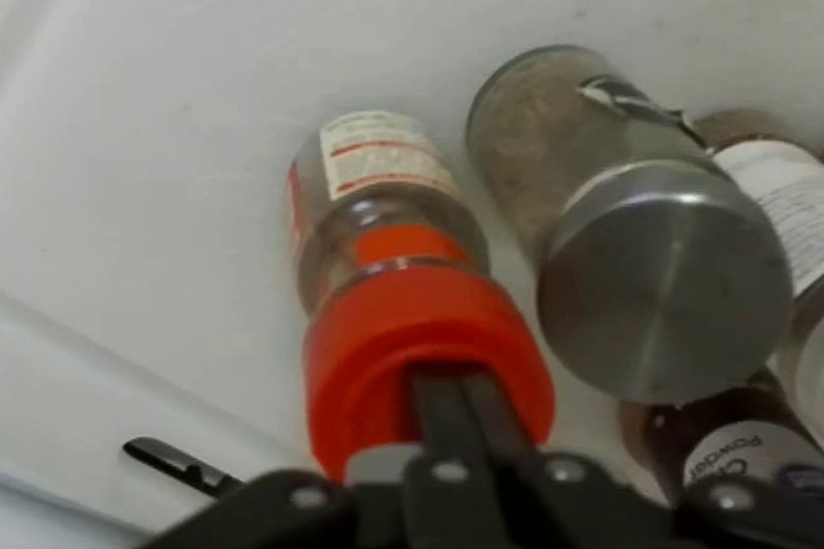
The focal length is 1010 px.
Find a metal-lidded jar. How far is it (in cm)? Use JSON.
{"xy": [631, 228], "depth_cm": 17.7}
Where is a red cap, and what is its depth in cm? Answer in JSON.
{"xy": [426, 308], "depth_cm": 16.8}
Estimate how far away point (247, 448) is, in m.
0.320
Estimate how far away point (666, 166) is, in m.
0.184
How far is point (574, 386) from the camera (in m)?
0.307
